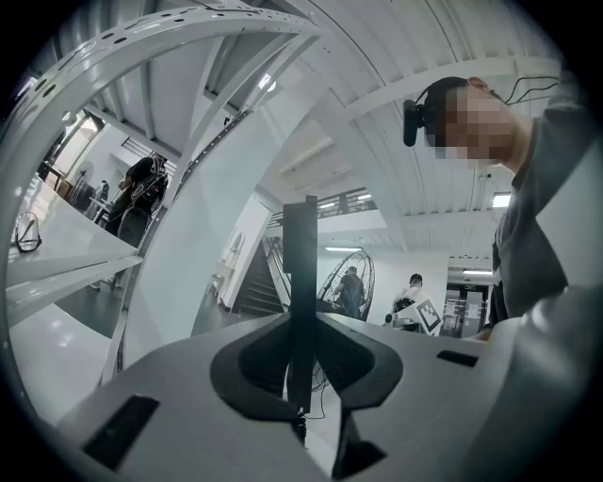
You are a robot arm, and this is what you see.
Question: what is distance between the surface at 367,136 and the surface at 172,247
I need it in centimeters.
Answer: approximately 198.0 centimeters

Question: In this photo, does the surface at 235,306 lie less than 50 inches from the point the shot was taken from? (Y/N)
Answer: N

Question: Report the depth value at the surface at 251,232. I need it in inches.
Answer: approximately 112.8 inches

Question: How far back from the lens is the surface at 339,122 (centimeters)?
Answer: approximately 114.5 centimeters

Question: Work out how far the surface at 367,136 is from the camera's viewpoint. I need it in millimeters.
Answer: approximately 1342 millimeters

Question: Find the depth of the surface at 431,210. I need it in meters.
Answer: approximately 1.868 meters

